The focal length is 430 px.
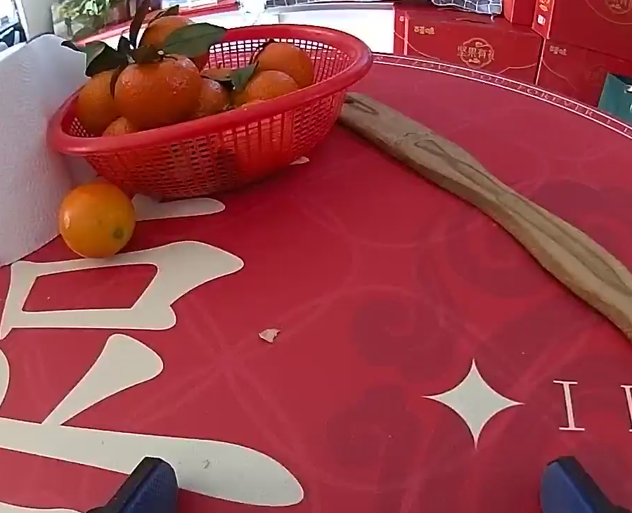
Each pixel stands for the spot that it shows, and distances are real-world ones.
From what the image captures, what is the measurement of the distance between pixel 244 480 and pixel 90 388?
67 millimetres

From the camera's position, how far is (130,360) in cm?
13.9

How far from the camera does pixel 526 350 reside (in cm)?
12.9

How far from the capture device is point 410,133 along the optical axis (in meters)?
0.222

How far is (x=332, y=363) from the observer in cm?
13.2

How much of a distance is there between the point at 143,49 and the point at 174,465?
0.589 feet

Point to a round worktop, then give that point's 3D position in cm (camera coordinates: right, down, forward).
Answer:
(368, 296), at (1.8, 1.4, 15.1)

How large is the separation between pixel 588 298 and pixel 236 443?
13.3 cm

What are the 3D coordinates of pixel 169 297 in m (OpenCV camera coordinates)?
(-0.056, 0.014, 0.159)

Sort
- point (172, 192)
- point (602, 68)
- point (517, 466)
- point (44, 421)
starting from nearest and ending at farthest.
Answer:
1. point (517, 466)
2. point (44, 421)
3. point (172, 192)
4. point (602, 68)

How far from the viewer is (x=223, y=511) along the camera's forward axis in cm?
10.0

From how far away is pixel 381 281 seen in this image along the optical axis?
6.14 inches

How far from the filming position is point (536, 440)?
10.6 cm

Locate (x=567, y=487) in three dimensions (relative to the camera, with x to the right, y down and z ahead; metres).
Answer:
(0.059, 0.052, 0.078)

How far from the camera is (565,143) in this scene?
235 mm

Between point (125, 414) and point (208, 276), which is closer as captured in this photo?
point (125, 414)

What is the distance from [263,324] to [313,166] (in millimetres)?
101

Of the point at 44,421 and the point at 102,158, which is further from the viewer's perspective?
the point at 102,158
